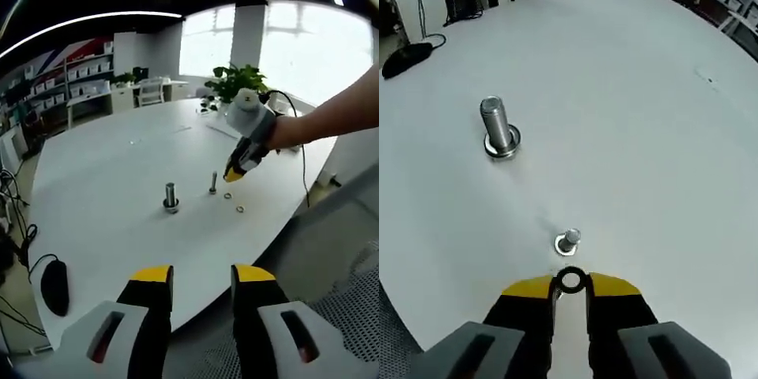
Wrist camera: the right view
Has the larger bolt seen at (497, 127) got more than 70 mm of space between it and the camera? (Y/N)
Y

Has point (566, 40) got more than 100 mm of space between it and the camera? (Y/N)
Y

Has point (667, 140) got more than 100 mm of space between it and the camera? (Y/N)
Y

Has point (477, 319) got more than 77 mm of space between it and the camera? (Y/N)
Y

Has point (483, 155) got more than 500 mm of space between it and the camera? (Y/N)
N

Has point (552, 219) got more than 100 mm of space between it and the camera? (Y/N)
Y

